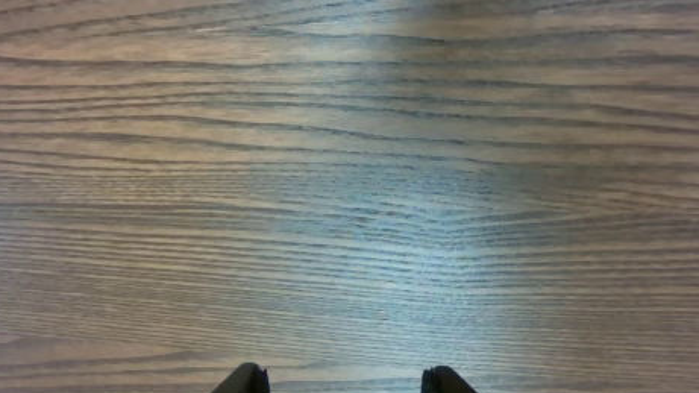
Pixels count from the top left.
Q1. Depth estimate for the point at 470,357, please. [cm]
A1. Approx. 23.0 cm.

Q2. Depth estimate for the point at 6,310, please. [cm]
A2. Approx. 27.3 cm.

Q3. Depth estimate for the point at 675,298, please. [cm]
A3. Approx. 19.8 cm.

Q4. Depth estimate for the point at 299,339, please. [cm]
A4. Approx. 24.4 cm.

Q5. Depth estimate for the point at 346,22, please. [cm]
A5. Approx. 16.9 cm.

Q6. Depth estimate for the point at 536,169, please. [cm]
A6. Approx. 18.2 cm.

